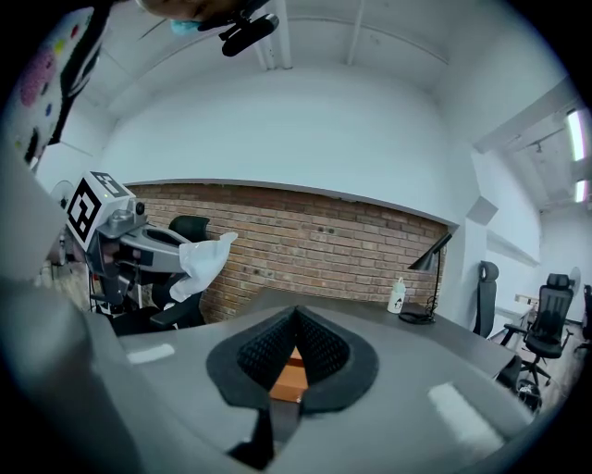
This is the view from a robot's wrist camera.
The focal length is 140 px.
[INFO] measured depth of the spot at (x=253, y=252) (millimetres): 958
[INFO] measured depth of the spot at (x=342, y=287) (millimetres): 914
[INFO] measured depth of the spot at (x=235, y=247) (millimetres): 968
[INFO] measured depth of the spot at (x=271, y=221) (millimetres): 963
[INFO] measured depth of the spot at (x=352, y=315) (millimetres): 669
